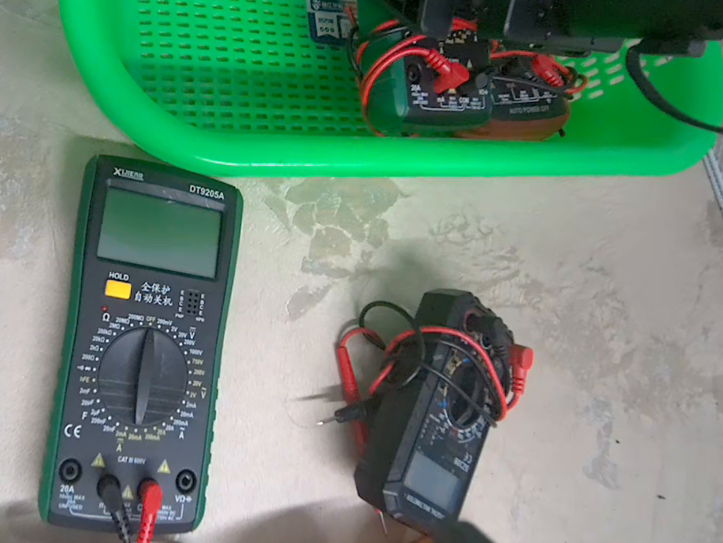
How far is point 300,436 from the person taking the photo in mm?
289

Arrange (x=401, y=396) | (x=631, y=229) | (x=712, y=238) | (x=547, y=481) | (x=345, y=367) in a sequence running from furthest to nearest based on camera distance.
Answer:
(x=712, y=238) > (x=631, y=229) > (x=547, y=481) > (x=345, y=367) > (x=401, y=396)

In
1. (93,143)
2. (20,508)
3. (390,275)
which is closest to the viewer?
(20,508)

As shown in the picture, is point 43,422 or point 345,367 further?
point 345,367

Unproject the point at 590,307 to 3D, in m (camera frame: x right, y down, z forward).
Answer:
(0.152, 0.024, 0.429)

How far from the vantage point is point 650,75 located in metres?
0.376

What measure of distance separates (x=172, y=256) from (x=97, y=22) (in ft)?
0.361

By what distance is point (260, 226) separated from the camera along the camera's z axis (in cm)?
29.4

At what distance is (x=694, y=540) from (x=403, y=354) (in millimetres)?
283

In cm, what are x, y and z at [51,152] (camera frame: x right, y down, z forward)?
(-16.1, -5.9, 23.0)

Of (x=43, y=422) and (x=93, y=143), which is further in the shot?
(x=93, y=143)

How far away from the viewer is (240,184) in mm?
290

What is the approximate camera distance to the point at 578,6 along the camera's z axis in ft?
0.754

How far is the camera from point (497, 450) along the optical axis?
363mm

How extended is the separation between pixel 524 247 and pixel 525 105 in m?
0.095

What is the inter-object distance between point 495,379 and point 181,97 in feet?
0.732

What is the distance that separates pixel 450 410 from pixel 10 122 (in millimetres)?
273

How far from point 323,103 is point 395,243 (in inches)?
3.74

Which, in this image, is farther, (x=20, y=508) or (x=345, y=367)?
(x=345, y=367)

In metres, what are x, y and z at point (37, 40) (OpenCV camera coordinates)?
(-0.173, -0.119, 0.235)

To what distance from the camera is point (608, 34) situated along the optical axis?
23.1 centimetres

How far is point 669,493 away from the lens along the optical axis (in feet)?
1.446

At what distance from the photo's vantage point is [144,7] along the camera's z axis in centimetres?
26.9
